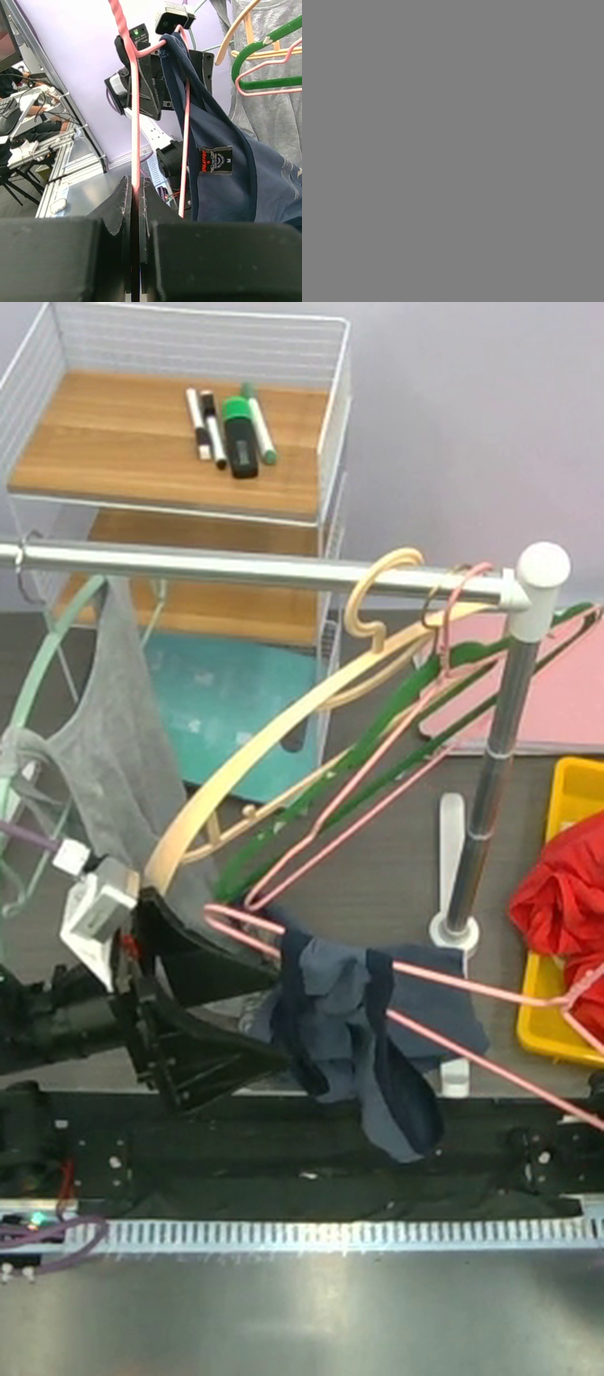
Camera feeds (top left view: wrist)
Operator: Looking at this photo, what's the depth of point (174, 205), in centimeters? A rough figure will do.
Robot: 70 cm
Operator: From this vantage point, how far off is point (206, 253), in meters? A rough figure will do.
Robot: 0.03 m
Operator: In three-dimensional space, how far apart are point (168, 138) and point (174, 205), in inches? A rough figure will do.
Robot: 7 in
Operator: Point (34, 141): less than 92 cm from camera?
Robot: No
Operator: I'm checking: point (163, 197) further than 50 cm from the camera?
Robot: Yes
